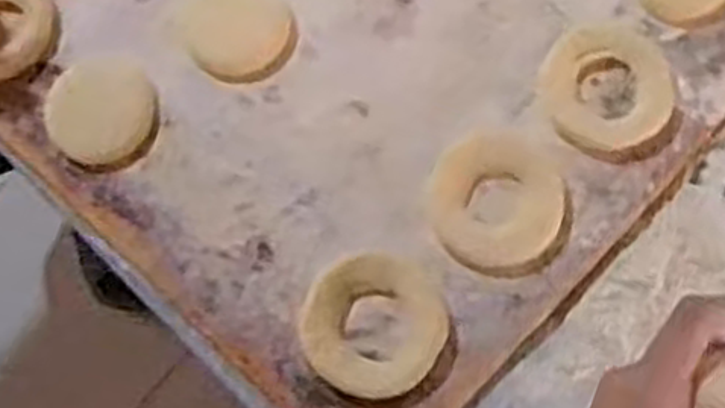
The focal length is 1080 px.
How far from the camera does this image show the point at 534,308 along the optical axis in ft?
2.01

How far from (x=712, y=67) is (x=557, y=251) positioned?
0.15 meters

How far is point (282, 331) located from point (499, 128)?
17.5cm

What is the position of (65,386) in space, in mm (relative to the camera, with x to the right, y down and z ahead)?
(-451, 283, 1769)

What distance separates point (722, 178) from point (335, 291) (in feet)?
0.79

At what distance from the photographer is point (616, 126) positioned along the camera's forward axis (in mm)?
635

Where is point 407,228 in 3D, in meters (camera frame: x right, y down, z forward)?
(0.027, 0.014, 0.639)

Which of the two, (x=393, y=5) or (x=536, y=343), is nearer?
(x=536, y=343)

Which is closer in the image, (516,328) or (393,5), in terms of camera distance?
(516,328)

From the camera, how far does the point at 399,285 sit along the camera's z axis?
62.5 cm

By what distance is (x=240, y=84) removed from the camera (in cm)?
69.0

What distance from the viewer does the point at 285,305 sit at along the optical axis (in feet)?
2.10

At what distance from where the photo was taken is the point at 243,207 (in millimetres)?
658

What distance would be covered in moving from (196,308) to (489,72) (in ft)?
0.73

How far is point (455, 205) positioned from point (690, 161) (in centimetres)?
14.5

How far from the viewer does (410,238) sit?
63.6 centimetres

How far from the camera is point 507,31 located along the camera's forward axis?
0.67 meters

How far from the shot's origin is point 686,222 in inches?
24.48

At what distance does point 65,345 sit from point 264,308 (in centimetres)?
121.2

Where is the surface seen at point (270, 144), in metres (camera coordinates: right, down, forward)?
(-0.054, -0.036, 0.671)
